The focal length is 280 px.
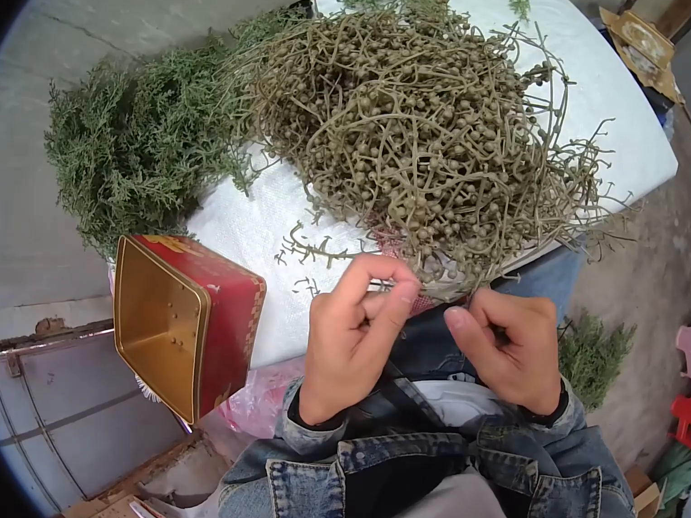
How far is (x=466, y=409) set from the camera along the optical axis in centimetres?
34.7

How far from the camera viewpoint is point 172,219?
37.1cm

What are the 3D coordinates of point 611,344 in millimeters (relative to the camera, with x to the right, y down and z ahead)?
(1114, 389, 735)

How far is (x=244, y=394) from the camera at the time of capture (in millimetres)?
823

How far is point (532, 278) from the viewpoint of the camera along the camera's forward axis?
436 mm

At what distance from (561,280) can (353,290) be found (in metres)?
0.48

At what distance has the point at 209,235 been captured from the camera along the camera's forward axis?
1.239 feet

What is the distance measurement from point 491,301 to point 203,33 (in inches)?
21.18

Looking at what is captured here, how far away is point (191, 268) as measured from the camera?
10.84 inches

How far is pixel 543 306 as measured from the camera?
169 mm

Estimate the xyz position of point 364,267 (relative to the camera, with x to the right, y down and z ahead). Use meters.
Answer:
(0.013, 0.006, 0.189)

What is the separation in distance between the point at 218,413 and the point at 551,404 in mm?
1168

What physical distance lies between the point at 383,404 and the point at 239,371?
0.22 metres

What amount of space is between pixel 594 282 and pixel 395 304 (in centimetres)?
111.5

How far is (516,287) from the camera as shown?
439mm

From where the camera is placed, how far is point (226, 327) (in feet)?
0.94

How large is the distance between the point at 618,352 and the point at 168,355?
1.50 meters

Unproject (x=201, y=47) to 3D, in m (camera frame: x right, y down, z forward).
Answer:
(-0.255, -0.343, 0.317)

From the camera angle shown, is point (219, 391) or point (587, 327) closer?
point (219, 391)
